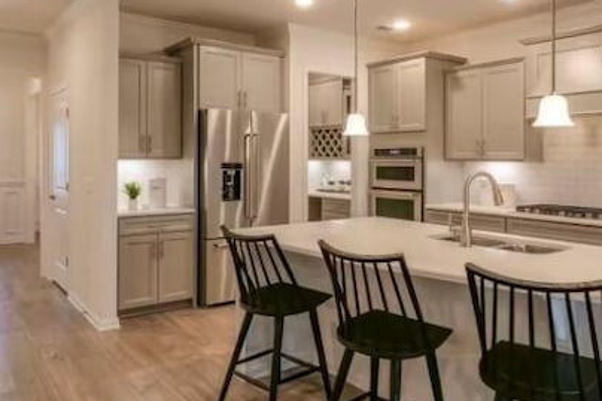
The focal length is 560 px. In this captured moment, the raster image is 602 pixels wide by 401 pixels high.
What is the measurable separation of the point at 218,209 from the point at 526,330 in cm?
323

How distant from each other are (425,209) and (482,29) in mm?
1957

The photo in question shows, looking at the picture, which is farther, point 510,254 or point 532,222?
point 532,222

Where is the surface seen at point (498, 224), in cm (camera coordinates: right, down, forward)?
(169, 20, 474)

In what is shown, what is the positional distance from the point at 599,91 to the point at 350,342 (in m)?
3.19

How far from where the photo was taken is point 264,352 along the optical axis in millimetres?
3280

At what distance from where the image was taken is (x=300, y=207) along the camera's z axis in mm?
5718

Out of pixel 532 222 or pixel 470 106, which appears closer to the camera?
pixel 532 222

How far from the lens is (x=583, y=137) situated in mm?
4793

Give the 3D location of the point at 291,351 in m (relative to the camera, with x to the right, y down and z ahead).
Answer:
(-0.06, 0.96, 3.56)

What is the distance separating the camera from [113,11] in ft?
14.3

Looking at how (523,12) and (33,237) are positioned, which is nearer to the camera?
(523,12)

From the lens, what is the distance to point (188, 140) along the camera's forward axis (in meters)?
5.13

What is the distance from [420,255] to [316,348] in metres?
0.94

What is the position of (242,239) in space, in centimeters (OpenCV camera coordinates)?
(-30, 20, 286)

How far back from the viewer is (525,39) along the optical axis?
5.05m

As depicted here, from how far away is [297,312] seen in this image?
2.82 meters

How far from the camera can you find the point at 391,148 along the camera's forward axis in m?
5.83

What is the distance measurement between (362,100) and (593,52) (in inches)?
97.3

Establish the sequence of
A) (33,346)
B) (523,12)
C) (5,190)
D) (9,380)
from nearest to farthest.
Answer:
(9,380)
(33,346)
(523,12)
(5,190)

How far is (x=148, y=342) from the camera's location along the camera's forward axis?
4199mm

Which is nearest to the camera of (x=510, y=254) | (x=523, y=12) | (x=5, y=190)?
(x=510, y=254)

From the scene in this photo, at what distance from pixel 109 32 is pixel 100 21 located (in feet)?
0.40
